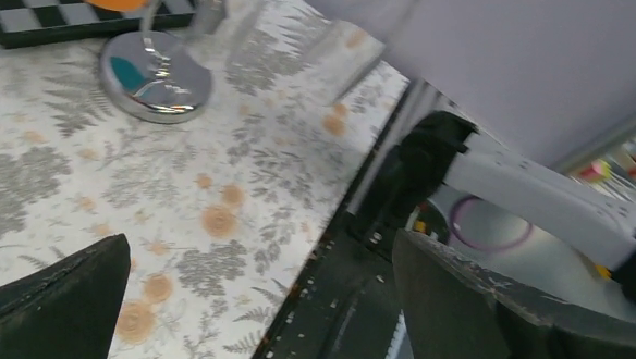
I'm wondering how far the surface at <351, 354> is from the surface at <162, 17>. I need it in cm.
49.0 centimeters
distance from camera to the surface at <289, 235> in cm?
55.9 centimeters
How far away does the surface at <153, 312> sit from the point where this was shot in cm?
43.4 centimeters
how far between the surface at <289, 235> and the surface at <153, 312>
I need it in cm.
18.6 centimeters
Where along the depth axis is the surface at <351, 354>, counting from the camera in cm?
51.1 centimeters
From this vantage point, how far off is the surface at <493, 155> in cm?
55.4 centimeters
